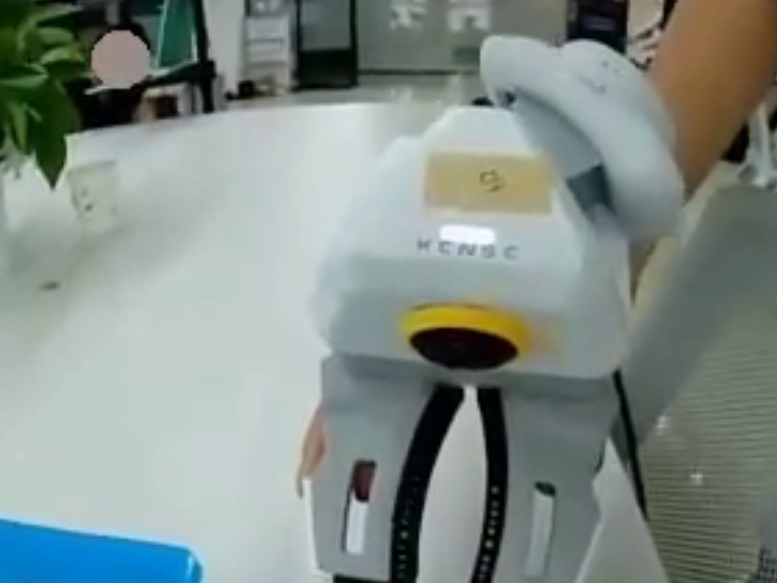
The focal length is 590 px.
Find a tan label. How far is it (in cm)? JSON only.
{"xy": [514, 184], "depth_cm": 12.1}
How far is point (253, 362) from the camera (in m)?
0.399
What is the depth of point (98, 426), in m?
0.330
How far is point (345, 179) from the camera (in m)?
0.826
